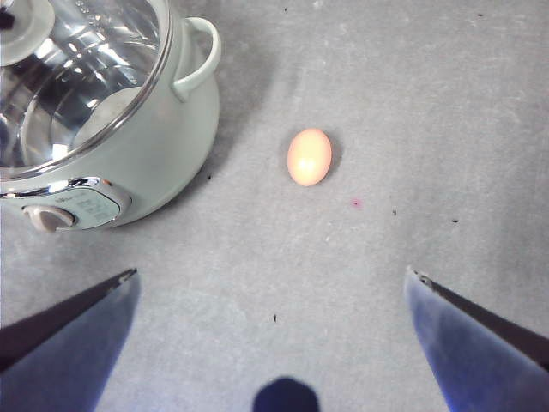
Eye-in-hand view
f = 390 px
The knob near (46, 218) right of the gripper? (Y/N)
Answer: N
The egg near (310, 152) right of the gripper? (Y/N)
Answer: Y
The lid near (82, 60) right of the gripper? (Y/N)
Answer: N
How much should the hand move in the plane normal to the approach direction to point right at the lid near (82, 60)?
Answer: 21.1 centimetres left, 6.6 centimetres up
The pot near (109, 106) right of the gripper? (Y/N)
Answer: N
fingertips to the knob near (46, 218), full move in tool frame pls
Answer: 19.6 centimetres left, 5.6 centimetres down, 18.5 centimetres forward
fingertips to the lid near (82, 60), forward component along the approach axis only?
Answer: 32.8 centimetres
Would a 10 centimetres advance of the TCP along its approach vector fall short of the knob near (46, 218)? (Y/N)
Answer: Y
